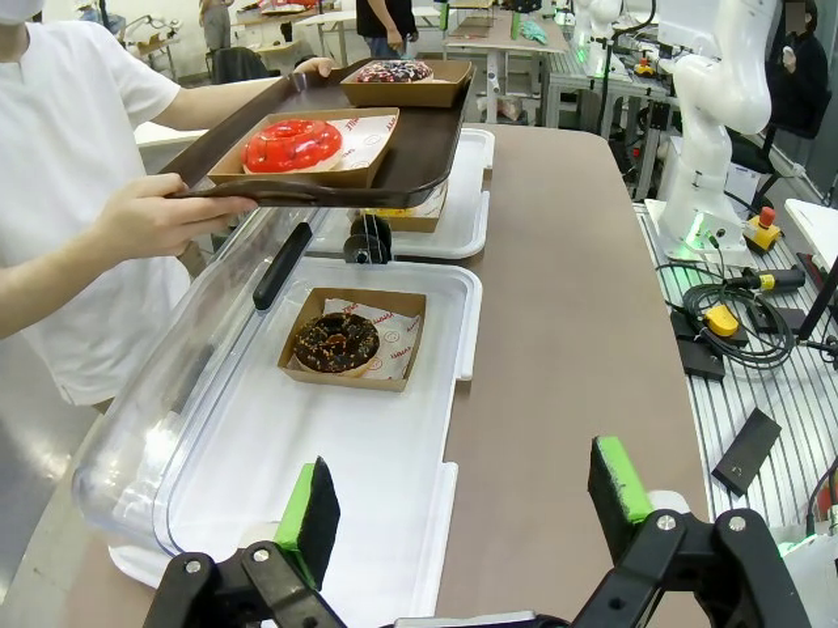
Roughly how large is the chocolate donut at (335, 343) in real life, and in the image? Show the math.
True span ≈ 9.1 cm
Opposite edges: (296, 339), (377, 347)
Span in pixels = √((377 − 296)² + (347 − 339)²) = 81 px
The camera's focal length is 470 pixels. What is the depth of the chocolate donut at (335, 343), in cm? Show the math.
Depth = focal length × true span ÷ span in pixels = 470 × 9.1 ÷ 81 = 52.8 cm
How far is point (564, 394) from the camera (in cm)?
48.4
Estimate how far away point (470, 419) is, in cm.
46.9
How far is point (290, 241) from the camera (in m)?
0.349
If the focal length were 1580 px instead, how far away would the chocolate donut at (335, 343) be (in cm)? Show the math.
Depth = focal length × true span ÷ span in pixels = 1580 × 9.1 ÷ 81 = 177.5 cm
